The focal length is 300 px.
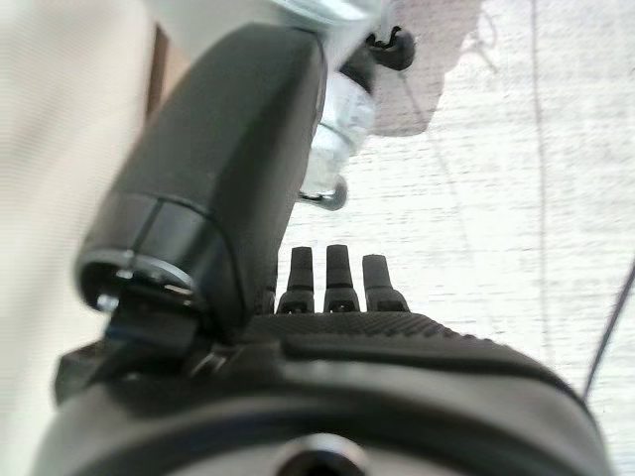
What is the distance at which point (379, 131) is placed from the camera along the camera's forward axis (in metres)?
0.57

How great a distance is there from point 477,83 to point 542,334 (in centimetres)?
46.5

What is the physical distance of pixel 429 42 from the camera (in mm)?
564

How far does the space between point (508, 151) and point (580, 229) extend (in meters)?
0.18

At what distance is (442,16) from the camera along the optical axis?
561 millimetres

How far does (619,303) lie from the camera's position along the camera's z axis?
20.24 inches

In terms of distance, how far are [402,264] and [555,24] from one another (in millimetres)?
513

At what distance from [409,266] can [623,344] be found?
389mm

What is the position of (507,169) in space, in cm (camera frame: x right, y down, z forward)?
(38.3, -12.1, 53.8)

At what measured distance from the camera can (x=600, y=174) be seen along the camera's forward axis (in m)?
0.52

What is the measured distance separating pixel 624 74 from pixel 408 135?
15.13 inches

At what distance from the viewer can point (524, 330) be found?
53.0 centimetres

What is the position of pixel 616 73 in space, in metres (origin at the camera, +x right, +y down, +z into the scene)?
(0.571, -0.287, 0.514)

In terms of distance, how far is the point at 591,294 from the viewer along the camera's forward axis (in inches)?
20.35

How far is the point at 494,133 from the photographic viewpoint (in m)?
0.54

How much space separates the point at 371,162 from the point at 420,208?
0.415 feet

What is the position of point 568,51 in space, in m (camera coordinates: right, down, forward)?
(0.491, -0.332, 0.527)

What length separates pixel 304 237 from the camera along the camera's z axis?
58.8cm
